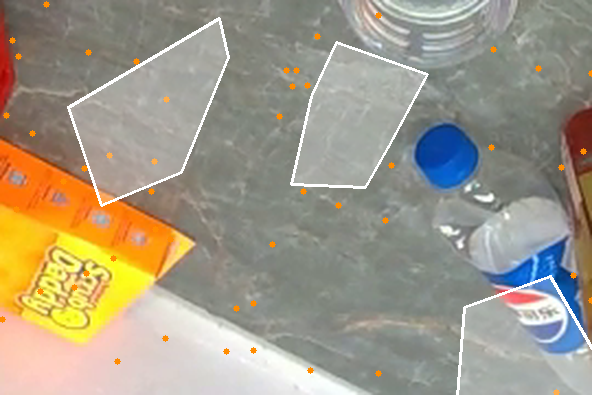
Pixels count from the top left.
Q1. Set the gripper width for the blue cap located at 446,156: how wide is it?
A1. Probably around 1.3 in.

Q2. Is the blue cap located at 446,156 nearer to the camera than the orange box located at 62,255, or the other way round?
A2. The blue cap sits closer.

